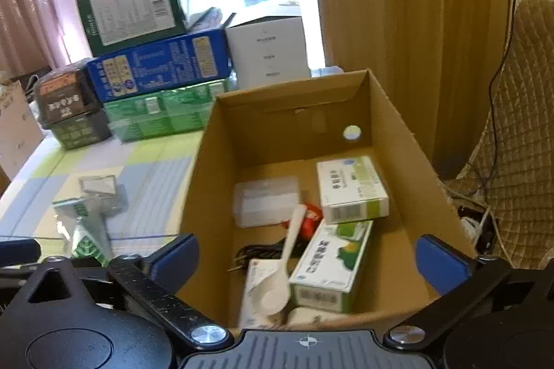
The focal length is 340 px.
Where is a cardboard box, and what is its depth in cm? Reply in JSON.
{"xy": [267, 39], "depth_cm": 52.7}
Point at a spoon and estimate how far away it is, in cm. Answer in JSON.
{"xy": [272, 293], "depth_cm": 29.8}
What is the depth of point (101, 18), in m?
0.47
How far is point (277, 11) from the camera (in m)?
0.53
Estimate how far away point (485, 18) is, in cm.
70.0
